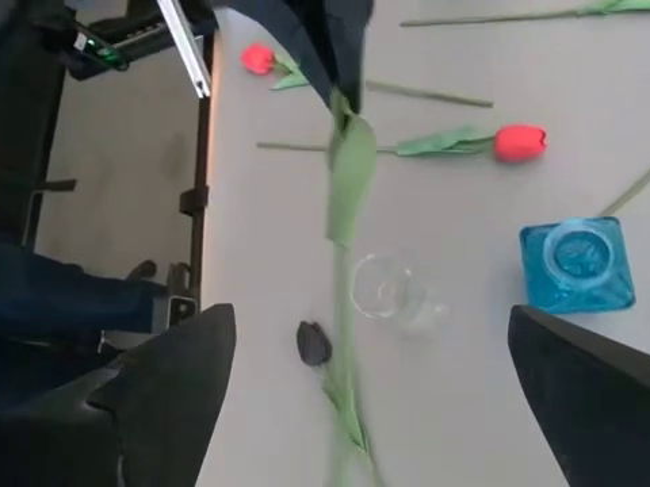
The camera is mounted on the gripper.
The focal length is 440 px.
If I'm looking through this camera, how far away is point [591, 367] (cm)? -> 7.6
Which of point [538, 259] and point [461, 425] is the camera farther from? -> point [461, 425]
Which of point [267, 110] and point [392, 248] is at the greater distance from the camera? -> point [267, 110]
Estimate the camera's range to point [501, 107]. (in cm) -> 44.5
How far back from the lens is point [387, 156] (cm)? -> 48.3
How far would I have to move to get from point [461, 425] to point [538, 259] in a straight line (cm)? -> 17.8
